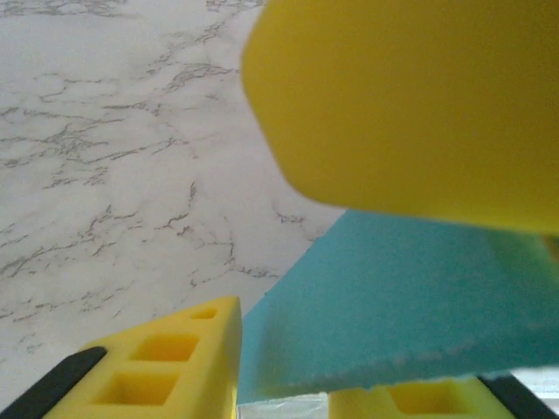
From where this photo was taken, how far away is the point at column 86, row 35?
=> 18.9 cm
From where this photo was taken, how far away is the point at column 50, row 283?
=> 12.9 cm
From where this photo was taken, how far away is the point at column 162, row 230?
=> 15.3 cm
From where this photo was taken, how far away is the point at column 279, row 194?
=> 18.3 cm
